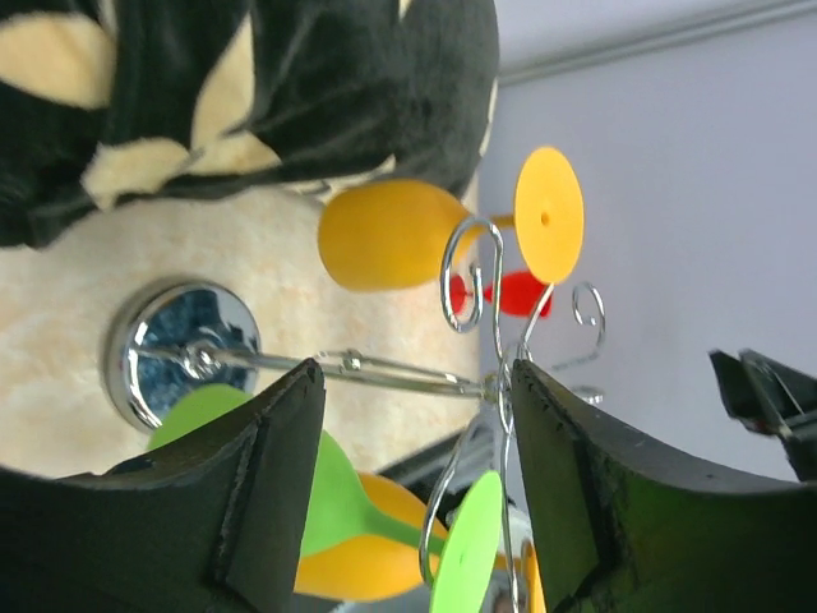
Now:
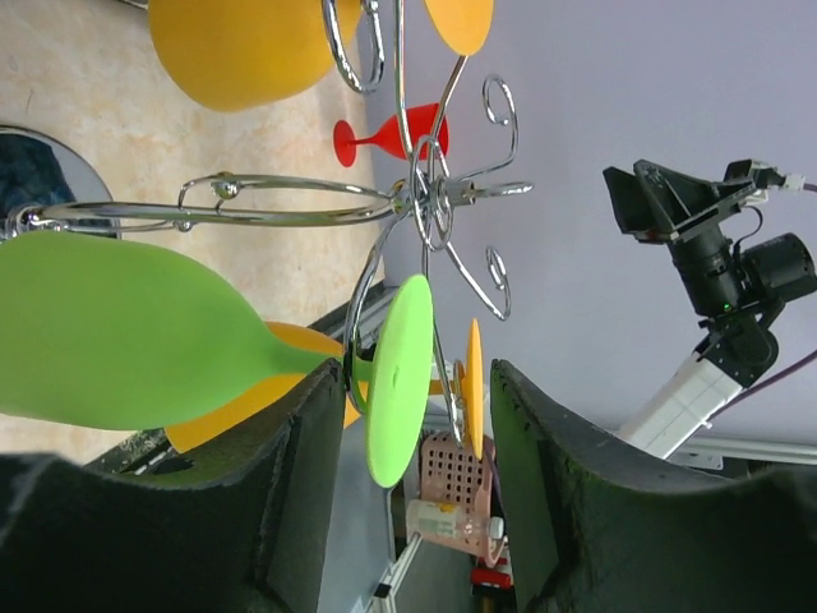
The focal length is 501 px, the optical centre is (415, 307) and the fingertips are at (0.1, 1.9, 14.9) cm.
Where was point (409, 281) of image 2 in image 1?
[482, 477]
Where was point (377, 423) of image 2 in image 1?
[441, 594]
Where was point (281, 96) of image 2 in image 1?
[406, 289]
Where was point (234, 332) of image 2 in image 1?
[337, 491]
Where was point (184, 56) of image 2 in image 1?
[339, 256]
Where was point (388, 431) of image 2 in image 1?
[451, 602]
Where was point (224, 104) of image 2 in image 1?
[358, 288]
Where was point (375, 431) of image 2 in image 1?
[439, 600]
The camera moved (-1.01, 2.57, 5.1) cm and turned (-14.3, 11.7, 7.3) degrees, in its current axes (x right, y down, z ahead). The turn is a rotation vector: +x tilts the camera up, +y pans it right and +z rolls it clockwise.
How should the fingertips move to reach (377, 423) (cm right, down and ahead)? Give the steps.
In image 1: (441, 594)
Lens distortion: too large to triangulate
Depth ≈ 15.4 cm
Right of the camera = (x - centre x) × depth / focal length = (377 - 415) × 15.4 / 501 = -1.2 cm
Down from the camera = (y - centre y) × depth / focal length = (423 - 307) × 15.4 / 501 = 3.6 cm
Offset = (right, down, depth) - fingertips = (-1.2, 3.6, 15.4) - (0.1, 1.9, 14.9) = (-1.3, 1.7, 0.5) cm
Between the fingers? maybe
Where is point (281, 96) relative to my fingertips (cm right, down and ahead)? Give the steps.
In image 1: (406, 289)
Lens distortion: small
Without the rotation = (406, 289) rotated by (14.3, -11.7, -7.3) degrees = (288, 166)
Disparity in y = 166 - 96 = 70 px
Pixels from centre = 166 - 307 = -141 px
Depth = (focal length × move down - pixels from centre × move ahead) / disparity = (501 × 2.57 - (-141) × 5.1) / 70 = (1287.57 - (-719.1)) / 70 = 2006.67 / 70 = 28.7 cm
Right of the camera = (x - centre x) × depth / focal length = (281 - 415) × 28.7 / 501 = -7.7 cm
Down from the camera = (y - centre y) × depth / focal length = (96 - 307) × 28.7 / 501 = -12.1 cm
Offset = (right, down, depth) - fingertips = (-7.7, -12.1, 28.7) - (0.1, 1.9, 14.9) = (-7.8, -14.0, 13.8) cm
Between the fingers? no
